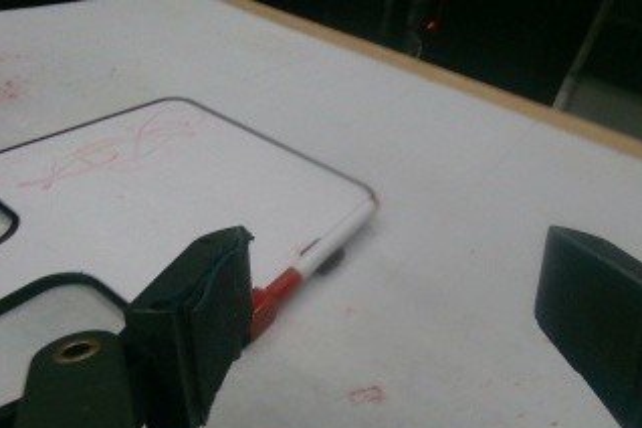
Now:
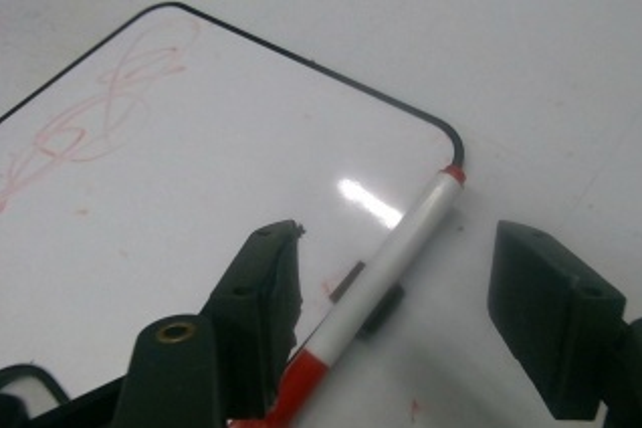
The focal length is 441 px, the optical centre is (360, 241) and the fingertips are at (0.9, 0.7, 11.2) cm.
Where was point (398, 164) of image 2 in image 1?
[334, 200]
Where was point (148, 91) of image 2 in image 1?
[168, 141]
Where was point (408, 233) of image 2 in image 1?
[346, 226]
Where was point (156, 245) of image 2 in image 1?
[179, 220]
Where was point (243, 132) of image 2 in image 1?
[239, 172]
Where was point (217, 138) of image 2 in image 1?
[221, 172]
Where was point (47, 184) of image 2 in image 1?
[88, 179]
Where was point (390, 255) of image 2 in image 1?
[335, 234]
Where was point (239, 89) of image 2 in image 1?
[235, 151]
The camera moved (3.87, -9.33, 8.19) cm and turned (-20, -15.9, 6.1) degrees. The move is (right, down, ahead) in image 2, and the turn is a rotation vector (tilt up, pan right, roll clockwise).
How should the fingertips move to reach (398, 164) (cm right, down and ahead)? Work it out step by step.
Same point in image 1: (334, 200)
Lens distortion: small
Corrected for the turn = (334, 200) rotated by (20, 15.9, -6.1) degrees = (449, 25)
Shift in y = 25 - 164 = -139 px
Pixels from centre = 25 - 241 = -216 px
Depth = (focal length * move down - pixels from centre * move ahead) / shift = (441 * (-9.33) - (-216) * 8.19) / (-139) = (-4114.53 - (-1769.04)) / (-139) = -2345.49 / (-139) = 16.9 cm
Right of the camera = (x - centre x) * depth / focal length = (398 - 360) * 16.9 / 441 = 1.5 cm
Down from the camera = (y - centre y) * depth / focal length = (164 - 241) * 16.9 / 441 = -3.0 cm
Offset = (right, down, depth) - fingertips = (1.5, -3.0, 16.9) - (0.9, 0.7, 11.2) = (0.6, -3.7, 5.7) cm
Between the fingers? no
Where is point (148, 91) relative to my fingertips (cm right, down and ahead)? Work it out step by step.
Same point in image 1: (168, 141)
Lens distortion: small
Corrected for the turn = (168, 141) rotated by (20, 15.9, -6.1) degrees = (267, -8)
Shift in x = 267 - 148 = 119 px
Pixels from centre = 267 - 360 = -93 px
Depth = (focal length * move right - pixels from centre * move ahead) / shift = (441 * 3.87 - (-93) * 8.19) / 119 = (1706.67 - (-761.67)) / 119 = 2468.34 / 119 = 20.7 cm
Right of the camera = (x - centre x) * depth / focal length = (148 - 360) * 20.7 / 441 = -10.0 cm
Down from the camera = (y - centre y) * depth / focal length = (91 - 241) * 20.7 / 441 = -7.0 cm
Offset = (right, down, depth) - fingertips = (-10.0, -7.0, 20.7) - (0.9, 0.7, 11.2) = (-10.9, -7.7, 9.5) cm
Between the fingers? no
